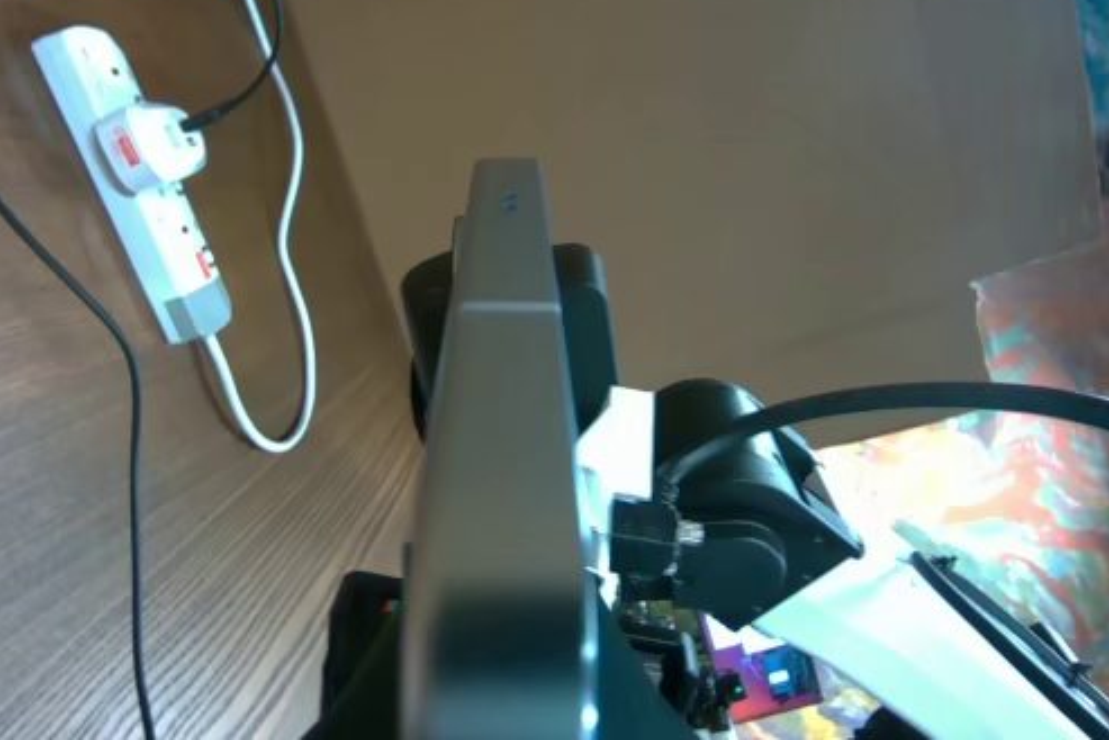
### Jaw opening for the white plug adapter at (151, 151)? Measure in centimeters. Tell me briefly.
Somewhere near 4.6 centimetres.

